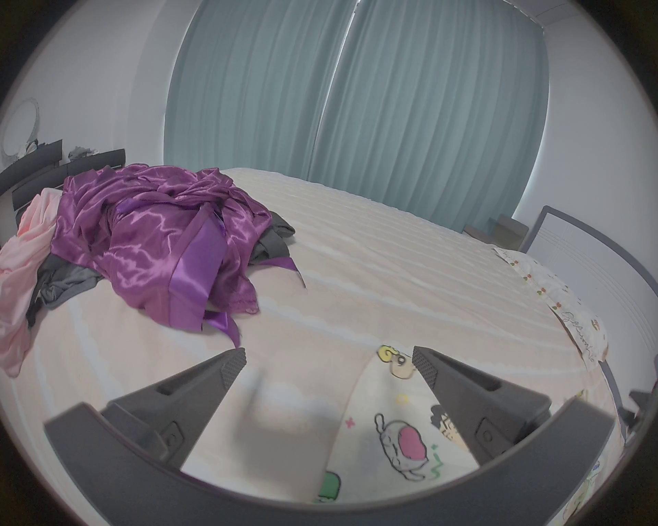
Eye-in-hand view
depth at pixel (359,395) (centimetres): 12.2
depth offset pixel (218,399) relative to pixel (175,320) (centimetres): -5.5
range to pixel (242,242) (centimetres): 18.8
